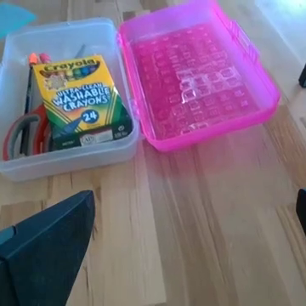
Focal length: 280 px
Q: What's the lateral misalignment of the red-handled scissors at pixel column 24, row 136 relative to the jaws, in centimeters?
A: 15.9 centimeters to the left
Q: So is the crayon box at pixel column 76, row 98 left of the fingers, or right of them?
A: left
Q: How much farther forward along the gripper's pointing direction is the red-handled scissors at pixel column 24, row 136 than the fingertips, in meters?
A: 0.167 meters
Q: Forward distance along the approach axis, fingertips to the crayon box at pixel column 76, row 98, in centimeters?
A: 16.6 centimeters
